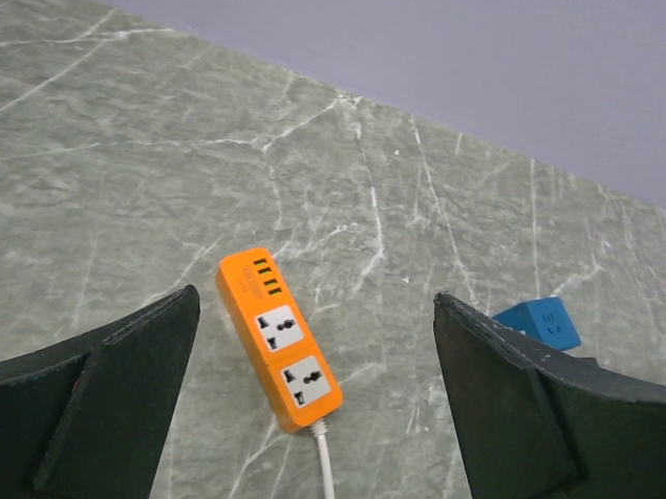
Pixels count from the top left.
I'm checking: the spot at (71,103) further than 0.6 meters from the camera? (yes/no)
no
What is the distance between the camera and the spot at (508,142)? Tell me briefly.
About 0.681 meters.
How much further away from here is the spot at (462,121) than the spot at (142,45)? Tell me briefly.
My estimate is 0.160 meters.
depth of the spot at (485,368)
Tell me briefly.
0.100 meters or so.
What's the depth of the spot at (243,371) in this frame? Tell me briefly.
Depth: 0.354 meters.
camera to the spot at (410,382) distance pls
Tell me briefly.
That's 0.412 meters.
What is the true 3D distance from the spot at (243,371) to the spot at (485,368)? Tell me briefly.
It's about 0.289 meters.
